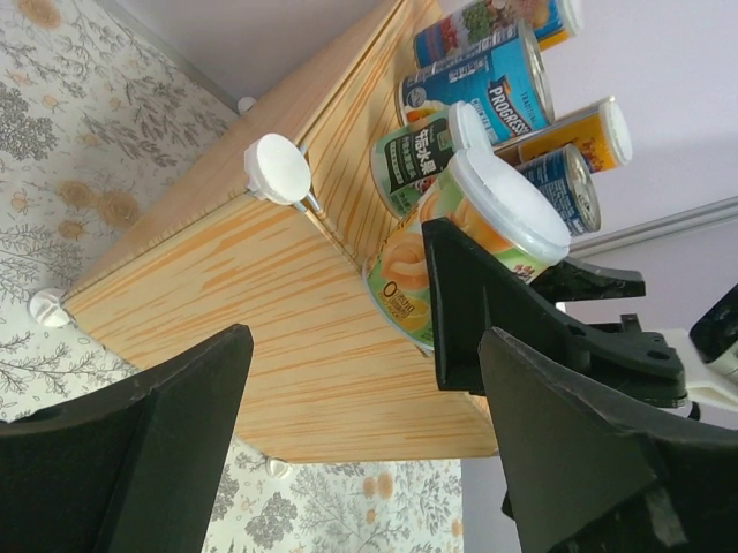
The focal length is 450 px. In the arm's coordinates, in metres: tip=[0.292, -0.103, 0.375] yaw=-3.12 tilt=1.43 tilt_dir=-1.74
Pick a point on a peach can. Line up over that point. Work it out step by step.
Peach can: pixel (480, 192)
Going straight down, the gripper lands at: (1, 431)
Offset right in the image ≈ 0.048 m
Offset up in the image ≈ 0.075 m
Image right, in the arm's axes = (cos(yaw), sin(yaw)) = (cos(-3.12), sin(-3.12)) = (-1.000, -0.022)
Image up, in the arm's axes = (-sin(yaw), cos(yaw)) = (0.022, -1.000)
Move = offset right * image right + offset up * image up = 0.048 * (-1.000, -0.022) + 0.075 * (0.022, -1.000) = (-0.046, -0.076) m
Target = tip + move = (0.292, -0.103) + (-0.046, -0.076) = (0.246, -0.179) m
Distance to move = sqrt((-0.046)^2 + (-0.076)^2) = 0.089 m
Already lined up (within 0.02 m)? 0.089 >= 0.02, so no
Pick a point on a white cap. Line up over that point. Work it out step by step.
White cap: pixel (278, 167)
Going straight down, the gripper lands at: (1, 431)
Offset right in the image ≈ -0.002 m
Offset up in the image ≈ 0.098 m
Image right, in the arm's axes = (cos(yaw), sin(yaw)) = (cos(-3.12), sin(-3.12)) = (-1.000, -0.022)
Image up, in the arm's axes = (-sin(yaw), cos(yaw)) = (0.022, -1.000)
Move = offset right * image right + offset up * image up = -0.002 * (-1.000, -0.022) + 0.098 * (0.022, -1.000) = (0.004, -0.098) m
Target = tip + move = (0.292, -0.103) + (0.004, -0.098) = (0.296, -0.201) m
Distance to move = sqrt(0.004^2 + (-0.098)^2) = 0.098 m
Already lined up (within 0.02 m)? 0.098 >= 0.02, so no
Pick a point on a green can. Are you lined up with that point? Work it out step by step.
Green can: pixel (408, 158)
Going straight down, the gripper lands at: (1, 431)
Offset right in the image ≈ 0.086 m
Offset up in the image ≈ 0.154 m
Image right, in the arm's axes = (cos(yaw), sin(yaw)) = (cos(-3.12), sin(-3.12)) = (-1.000, -0.022)
Image up, in the arm's axes = (-sin(yaw), cos(yaw)) = (0.022, -1.000)
Move = offset right * image right + offset up * image up = 0.086 * (-1.000, -0.022) + 0.154 * (0.022, -1.000) = (-0.083, -0.156) m
Target = tip + move = (0.292, -0.103) + (-0.083, -0.156) = (0.209, -0.259) m
Distance to move = sqrt((-0.083)^2 + (-0.156)^2) = 0.177 m
Lined up (within 0.02 m)? 0.177 >= 0.02, so no
